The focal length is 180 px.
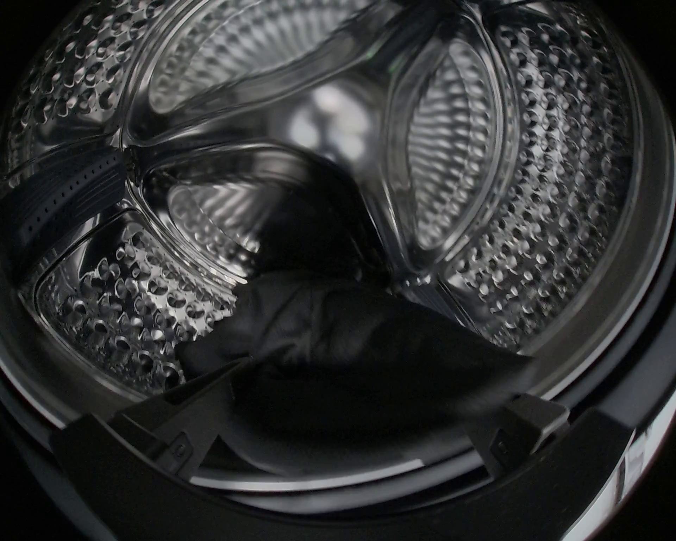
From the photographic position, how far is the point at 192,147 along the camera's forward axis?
0.127 meters

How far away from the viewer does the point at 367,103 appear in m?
0.115

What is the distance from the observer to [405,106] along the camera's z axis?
119mm

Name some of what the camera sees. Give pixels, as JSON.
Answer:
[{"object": "dark garment", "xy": [332, 332]}, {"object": "steel drum", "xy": [557, 176]}]
